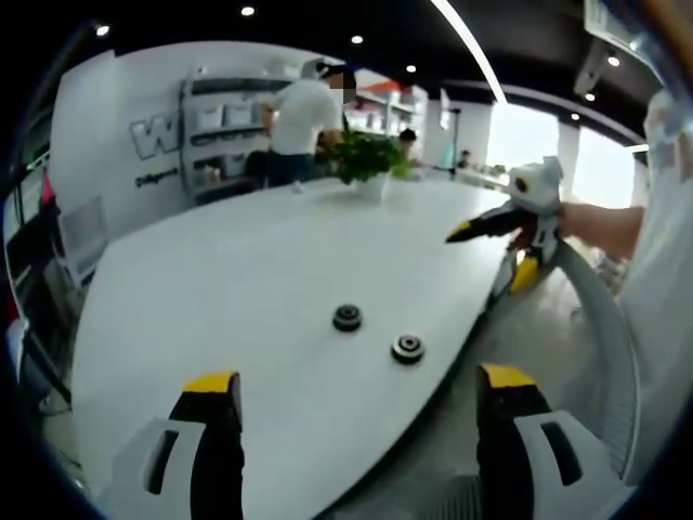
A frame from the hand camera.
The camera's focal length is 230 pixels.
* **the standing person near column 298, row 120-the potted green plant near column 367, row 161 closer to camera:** potted green plant
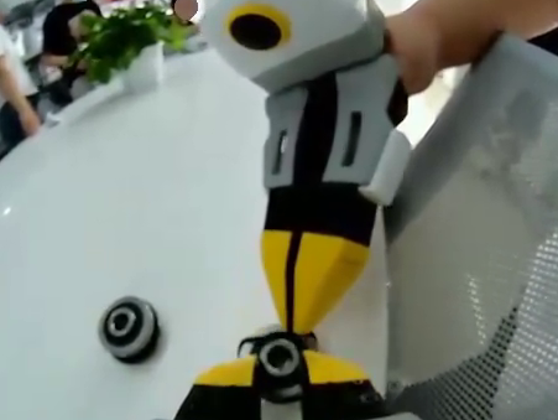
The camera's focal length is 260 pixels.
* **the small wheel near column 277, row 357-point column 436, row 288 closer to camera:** small wheel near column 277, row 357
